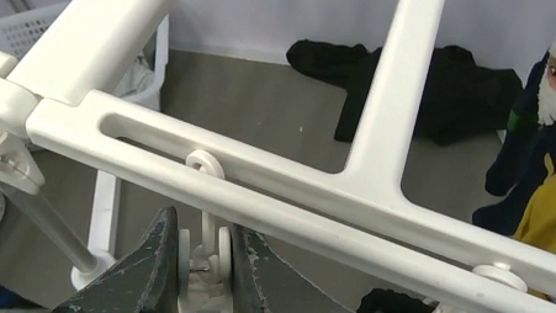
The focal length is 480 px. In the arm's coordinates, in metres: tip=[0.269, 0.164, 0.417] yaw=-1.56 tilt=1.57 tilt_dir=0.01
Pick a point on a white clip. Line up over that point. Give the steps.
White clip: at (206, 265)
Where the gripper would land: (209, 221)
Error right in the image ≈ 0.003 m
Error up in the image ≈ -0.022 m
Image right, in the arm's axes = (cos(yaw), sin(yaw)) = (cos(-1.56), sin(-1.56)) = (0.011, -1.000)
Image up, in the arm's axes = (-sin(yaw), cos(yaw)) = (1.000, 0.011)
Move = error right × image right + error up × image up = 0.003 × (0.011, -1.000) + (-0.022) × (1.000, 0.011) = (-0.022, -0.003) m
New position = tip + move = (0.269, 0.164) + (-0.022, -0.003) = (0.247, 0.161) m
Distance to move = √((-0.022)² + (-0.003)²) = 0.022 m
Lined up to begin with (within 0.02 m)? 0.022 ≥ 0.02, so no
